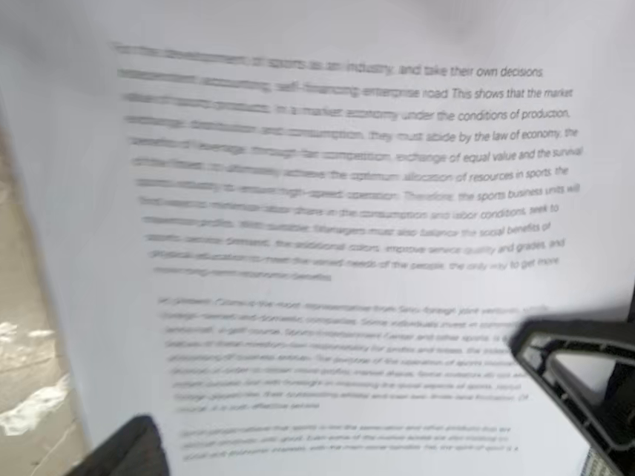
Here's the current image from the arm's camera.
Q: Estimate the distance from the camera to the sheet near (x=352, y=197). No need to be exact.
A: ~17 cm.
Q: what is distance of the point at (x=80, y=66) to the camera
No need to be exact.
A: ~17 cm.
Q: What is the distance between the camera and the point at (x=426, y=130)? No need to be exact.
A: ~16 cm.
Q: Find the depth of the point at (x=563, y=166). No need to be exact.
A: ~16 cm.
